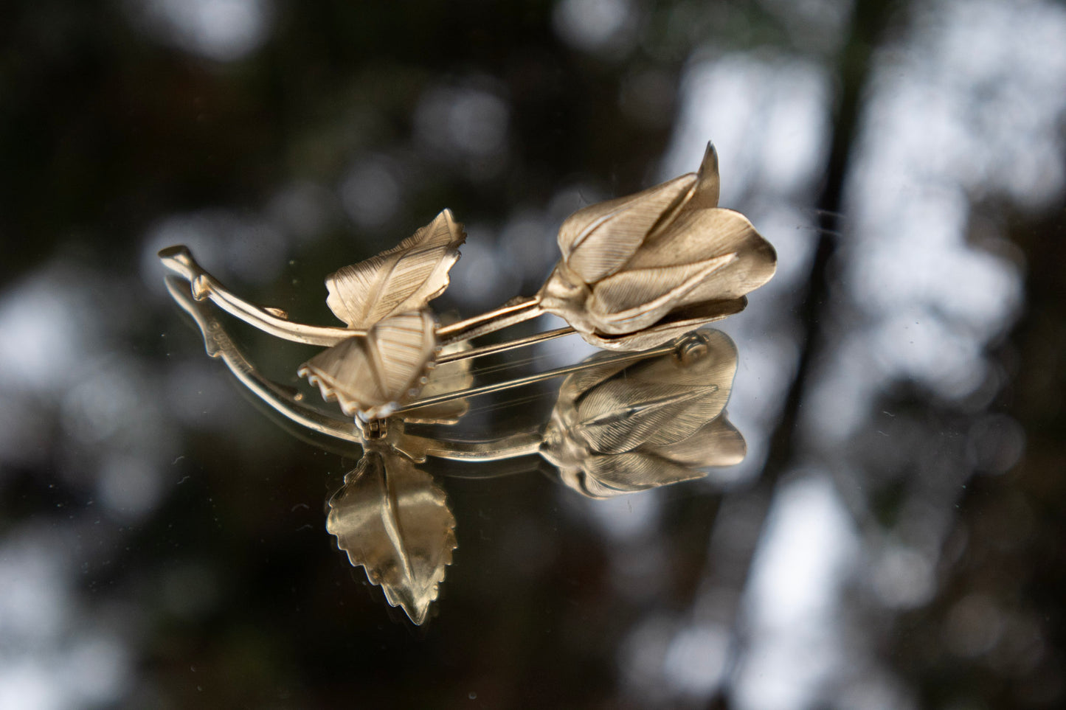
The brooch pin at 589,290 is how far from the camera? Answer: Approximately 3.8 in.
